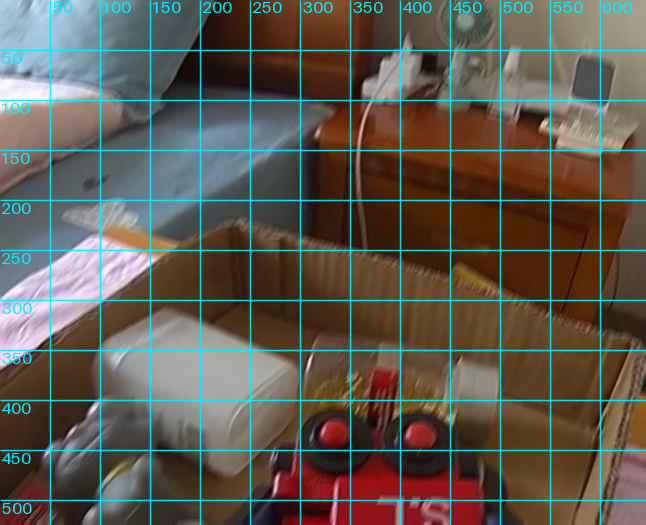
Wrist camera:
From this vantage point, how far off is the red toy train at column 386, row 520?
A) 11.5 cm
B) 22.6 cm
A) 11.5 cm
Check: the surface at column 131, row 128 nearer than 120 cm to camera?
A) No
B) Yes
B) Yes
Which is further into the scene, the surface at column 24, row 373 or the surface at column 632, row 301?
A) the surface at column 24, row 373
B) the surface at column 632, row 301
B) the surface at column 632, row 301
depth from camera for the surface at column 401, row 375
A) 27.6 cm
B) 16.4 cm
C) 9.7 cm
A) 27.6 cm
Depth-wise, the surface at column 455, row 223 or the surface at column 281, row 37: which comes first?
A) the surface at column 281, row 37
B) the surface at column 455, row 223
B) the surface at column 455, row 223
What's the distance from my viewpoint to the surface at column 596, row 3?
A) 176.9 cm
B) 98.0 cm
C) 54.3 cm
B) 98.0 cm
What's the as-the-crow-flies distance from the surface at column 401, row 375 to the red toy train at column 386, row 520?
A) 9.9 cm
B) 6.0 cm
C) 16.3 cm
C) 16.3 cm
